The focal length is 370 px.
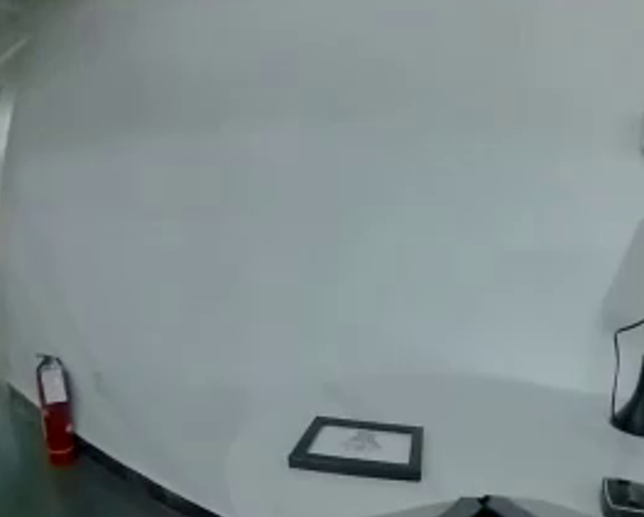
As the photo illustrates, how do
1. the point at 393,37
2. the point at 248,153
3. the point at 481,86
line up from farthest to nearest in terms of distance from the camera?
the point at 248,153 > the point at 393,37 > the point at 481,86

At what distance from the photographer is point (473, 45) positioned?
2.512ft

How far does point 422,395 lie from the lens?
2.025 feet

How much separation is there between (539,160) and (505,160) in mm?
74

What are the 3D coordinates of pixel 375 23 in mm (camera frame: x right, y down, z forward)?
(92, -597, 901)

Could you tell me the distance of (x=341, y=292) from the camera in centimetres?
90.4

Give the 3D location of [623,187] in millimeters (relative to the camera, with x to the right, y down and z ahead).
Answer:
(581, -173, 577)

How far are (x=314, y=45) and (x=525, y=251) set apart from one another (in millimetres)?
770

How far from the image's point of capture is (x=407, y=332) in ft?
2.660

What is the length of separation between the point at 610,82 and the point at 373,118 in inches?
21.45

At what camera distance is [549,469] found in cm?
35.5

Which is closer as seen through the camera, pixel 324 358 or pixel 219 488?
pixel 324 358

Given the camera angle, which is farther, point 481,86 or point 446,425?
point 481,86

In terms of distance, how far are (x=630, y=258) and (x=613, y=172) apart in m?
0.254

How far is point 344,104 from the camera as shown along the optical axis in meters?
0.928

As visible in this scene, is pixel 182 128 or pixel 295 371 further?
pixel 182 128

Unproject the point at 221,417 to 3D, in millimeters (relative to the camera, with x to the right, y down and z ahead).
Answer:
(-325, 460, 1124)

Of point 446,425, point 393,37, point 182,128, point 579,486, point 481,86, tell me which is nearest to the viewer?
point 579,486

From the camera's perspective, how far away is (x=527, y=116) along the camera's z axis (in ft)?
2.275

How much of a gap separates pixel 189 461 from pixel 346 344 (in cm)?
77.8

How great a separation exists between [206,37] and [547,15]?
101.6 centimetres

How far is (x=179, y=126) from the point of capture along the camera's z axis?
4.070 ft

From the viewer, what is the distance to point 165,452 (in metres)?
1.293
